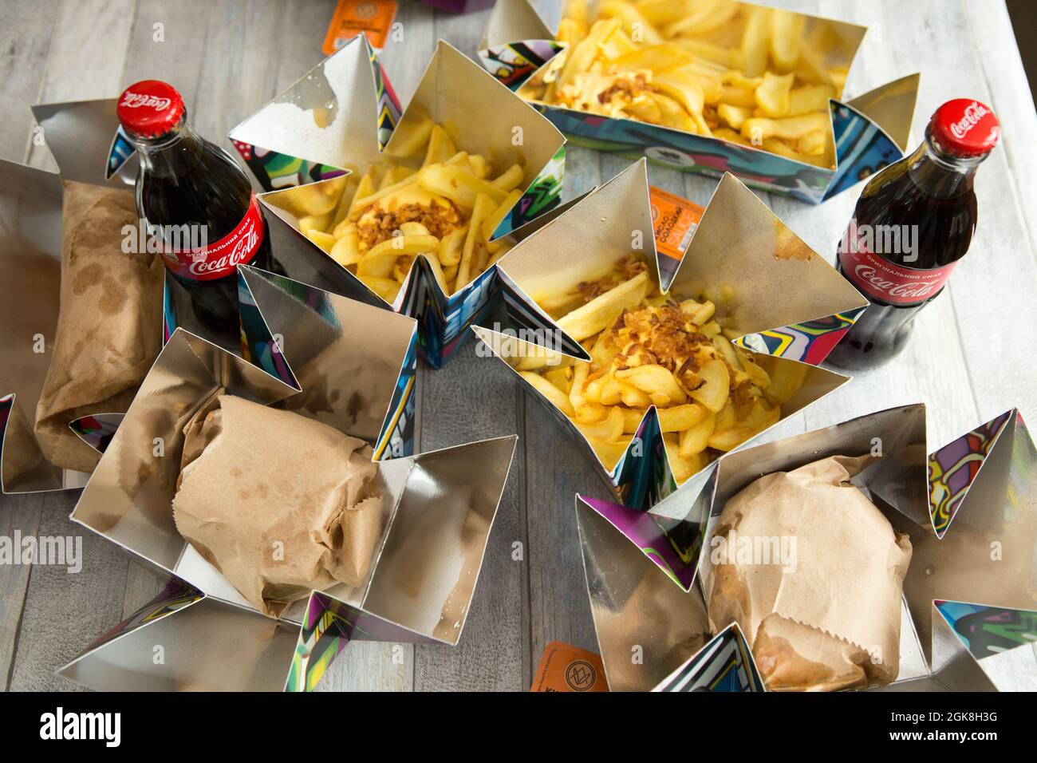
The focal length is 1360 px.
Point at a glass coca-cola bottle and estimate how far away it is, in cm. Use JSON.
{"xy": [912, 231], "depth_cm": 59.8}
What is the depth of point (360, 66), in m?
0.66
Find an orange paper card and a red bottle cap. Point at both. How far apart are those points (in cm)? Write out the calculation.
Orange paper card: at (673, 221), depth ≈ 70.3 cm
Red bottle cap: at (965, 128), depth ≈ 54.9 cm
Gap across the image ≈ 10.3 cm
Depth gap = 70.3 - 54.9 = 15.4 cm
Straight-line distance = √(gap across the image² + depth gap²) = √(10.3² + 15.4²) = 18.5 cm
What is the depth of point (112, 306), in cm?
60.8
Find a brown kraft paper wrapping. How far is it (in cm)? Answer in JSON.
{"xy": [97, 321], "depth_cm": 60.5}
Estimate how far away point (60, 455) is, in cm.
60.6
